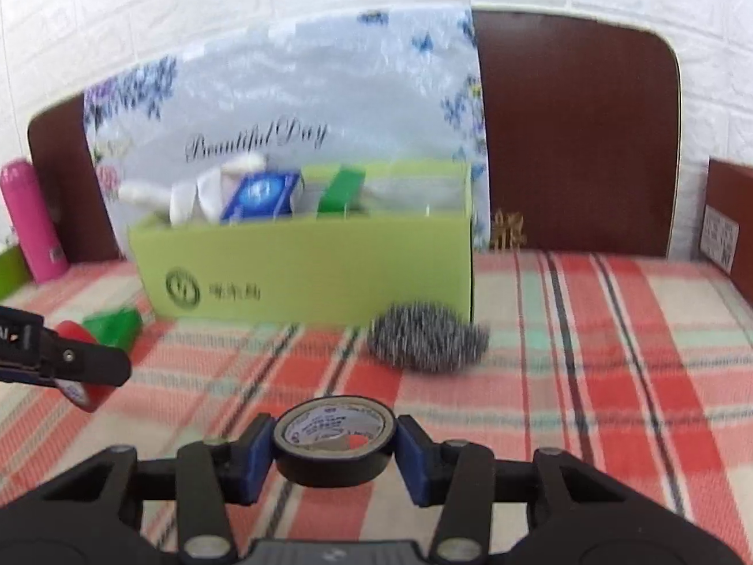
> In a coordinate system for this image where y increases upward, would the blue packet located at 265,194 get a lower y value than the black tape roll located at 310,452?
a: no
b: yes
a
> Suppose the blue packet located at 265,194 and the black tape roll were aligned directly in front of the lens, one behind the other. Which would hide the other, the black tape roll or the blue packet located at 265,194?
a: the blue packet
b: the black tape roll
b
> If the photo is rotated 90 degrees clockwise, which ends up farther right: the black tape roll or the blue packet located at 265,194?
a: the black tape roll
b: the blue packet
b
